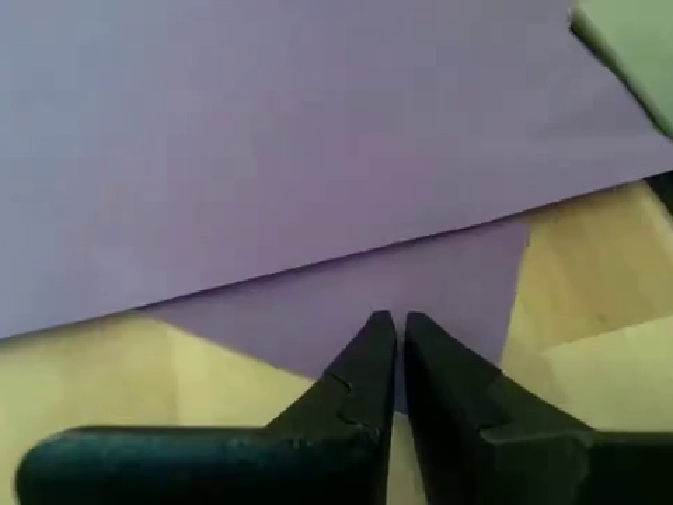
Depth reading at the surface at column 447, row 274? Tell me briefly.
It's roughly 12.1 centimetres from the lens.
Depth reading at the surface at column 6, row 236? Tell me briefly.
It's roughly 12.3 centimetres from the lens.
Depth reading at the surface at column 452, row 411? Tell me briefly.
It's roughly 6.6 centimetres from the lens.
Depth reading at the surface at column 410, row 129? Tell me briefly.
It's roughly 14.0 centimetres from the lens.
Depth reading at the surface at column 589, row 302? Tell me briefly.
It's roughly 11.8 centimetres from the lens.
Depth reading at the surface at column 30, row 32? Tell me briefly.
It's roughly 15.9 centimetres from the lens.
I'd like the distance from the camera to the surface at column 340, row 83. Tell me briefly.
I'd estimate 14.9 centimetres.
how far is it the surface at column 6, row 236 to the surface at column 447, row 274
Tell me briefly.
Around 11.9 centimetres.
